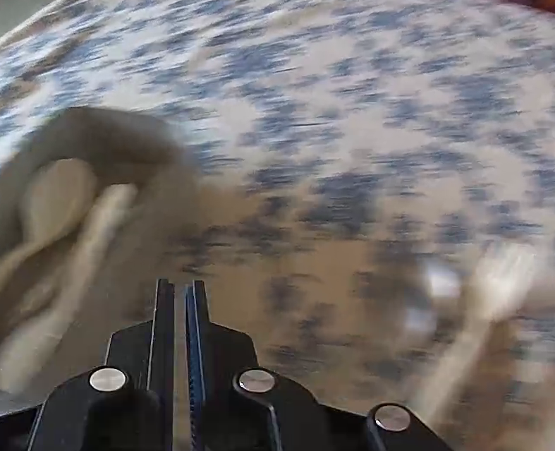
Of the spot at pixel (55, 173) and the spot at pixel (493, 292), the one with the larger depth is the spot at pixel (55, 173).
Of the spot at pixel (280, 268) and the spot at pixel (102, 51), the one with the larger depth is the spot at pixel (102, 51).
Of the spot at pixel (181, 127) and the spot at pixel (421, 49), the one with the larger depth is the spot at pixel (421, 49).
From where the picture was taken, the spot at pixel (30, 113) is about 15.2 in away.
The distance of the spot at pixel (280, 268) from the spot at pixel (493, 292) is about 5.4 in.
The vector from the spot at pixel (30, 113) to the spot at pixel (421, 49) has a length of 16.7 in.
